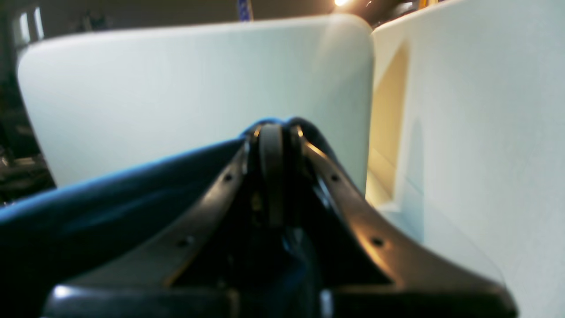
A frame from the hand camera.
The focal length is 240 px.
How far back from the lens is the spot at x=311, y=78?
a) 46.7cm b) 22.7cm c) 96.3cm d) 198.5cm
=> a)
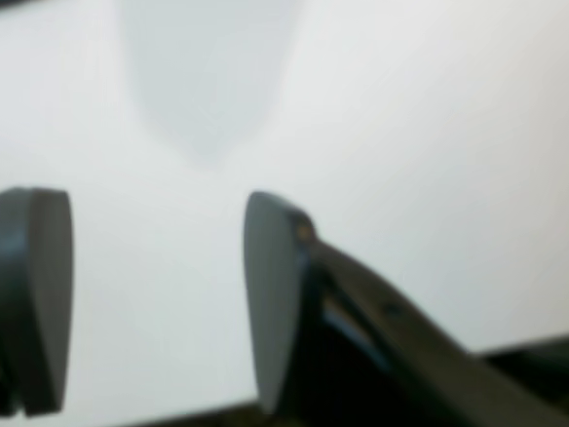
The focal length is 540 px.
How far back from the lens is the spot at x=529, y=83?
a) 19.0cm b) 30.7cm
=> b)
